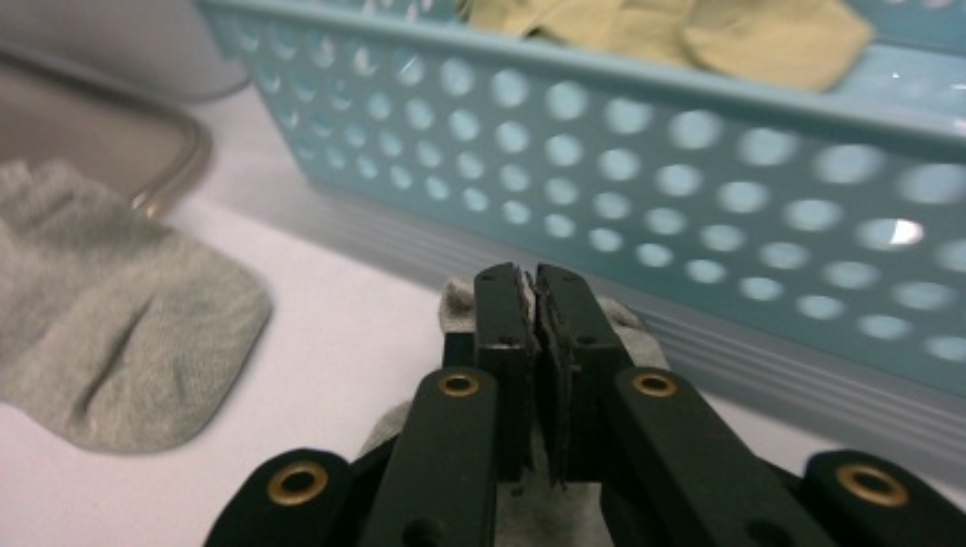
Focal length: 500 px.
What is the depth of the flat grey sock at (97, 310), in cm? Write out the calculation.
Real size: about 7.5 cm
Edges: (36, 420), (149, 219)
Size in pixels = sqrt((149 - 36)^2 + (420 - 219)^2) = 231 px
Distance from the camera = focal length * real size / size in pixels = 500 * 7.5 / 231 = 16.2 cm
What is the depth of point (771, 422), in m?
0.137
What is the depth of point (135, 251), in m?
0.187
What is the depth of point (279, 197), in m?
0.209
